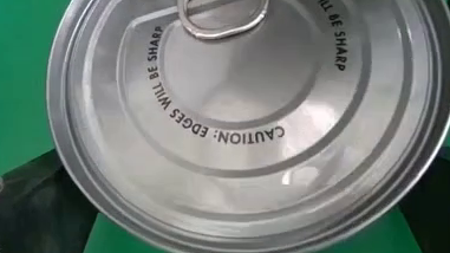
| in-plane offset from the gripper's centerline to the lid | 0.4 centimeters to the left; 2.5 centimeters up. |
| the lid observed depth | 7.9 centimeters. |
